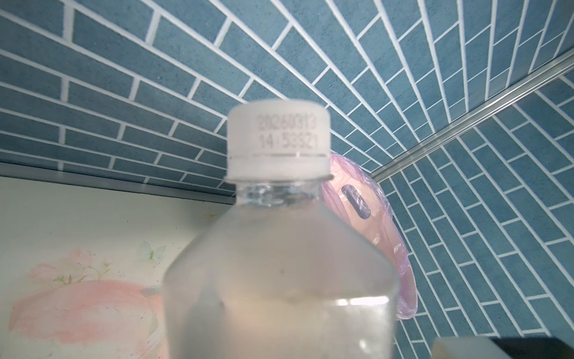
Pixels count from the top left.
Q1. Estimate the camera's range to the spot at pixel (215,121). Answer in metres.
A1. About 0.342m

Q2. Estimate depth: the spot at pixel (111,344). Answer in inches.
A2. About 11.1in

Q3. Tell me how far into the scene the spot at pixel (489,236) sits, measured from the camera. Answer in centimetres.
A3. About 51.1cm

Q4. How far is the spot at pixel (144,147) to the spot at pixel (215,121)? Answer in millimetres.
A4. About 130mm

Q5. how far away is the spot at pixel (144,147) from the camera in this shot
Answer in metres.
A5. About 0.347m

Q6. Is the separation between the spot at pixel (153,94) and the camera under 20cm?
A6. No

